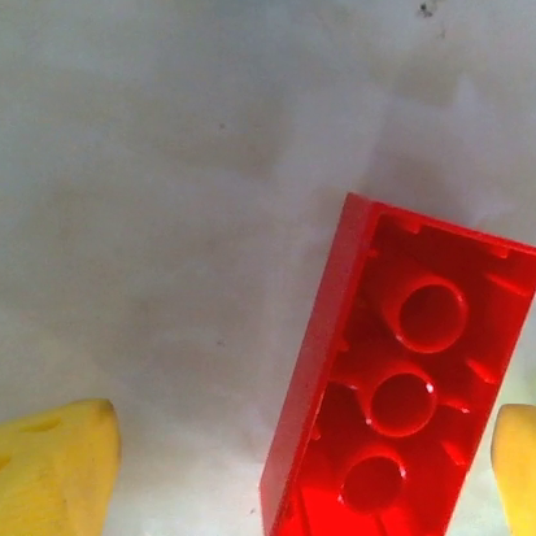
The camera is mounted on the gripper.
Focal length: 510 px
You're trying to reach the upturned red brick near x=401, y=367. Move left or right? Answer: right
